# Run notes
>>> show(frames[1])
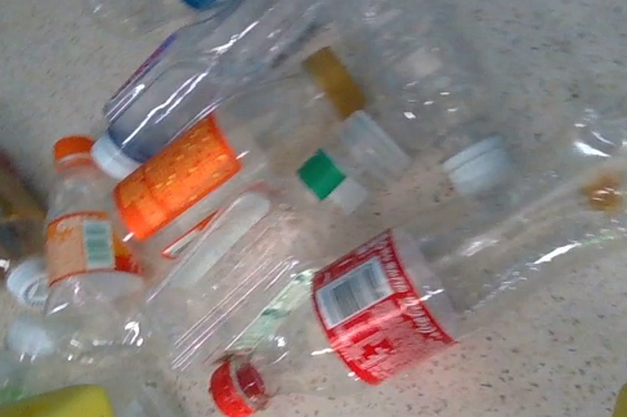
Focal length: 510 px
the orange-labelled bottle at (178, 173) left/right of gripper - Left
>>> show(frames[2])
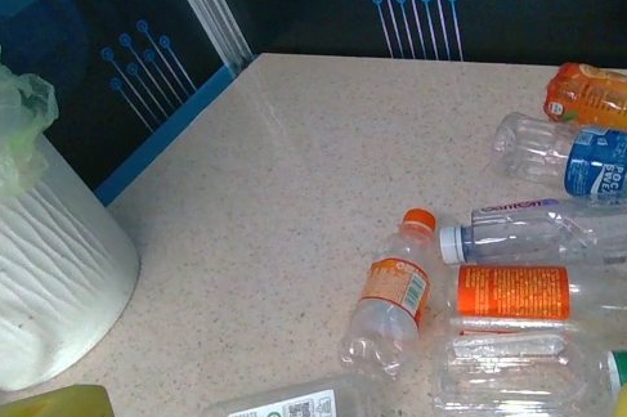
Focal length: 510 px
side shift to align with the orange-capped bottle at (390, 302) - 2.6 cm to the right
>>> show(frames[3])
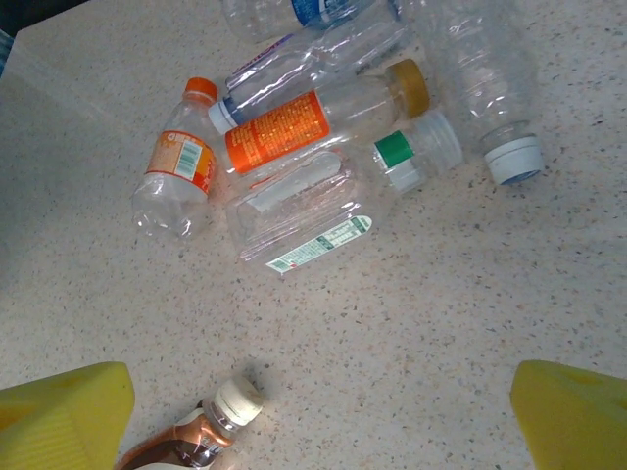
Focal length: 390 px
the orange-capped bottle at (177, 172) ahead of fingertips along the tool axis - 23.7 cm
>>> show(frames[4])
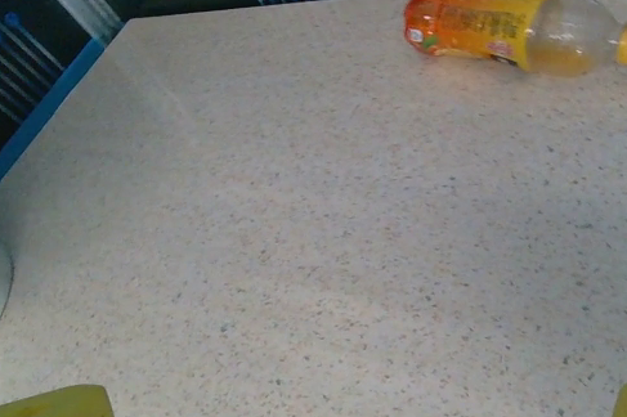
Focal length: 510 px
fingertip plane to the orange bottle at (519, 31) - 35.9 cm
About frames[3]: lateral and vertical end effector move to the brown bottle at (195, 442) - 8.1 cm to the left, 15.9 cm down
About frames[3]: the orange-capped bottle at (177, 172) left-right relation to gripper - Left
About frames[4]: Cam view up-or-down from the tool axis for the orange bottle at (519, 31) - Up
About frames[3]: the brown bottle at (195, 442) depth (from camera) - 25.1 cm
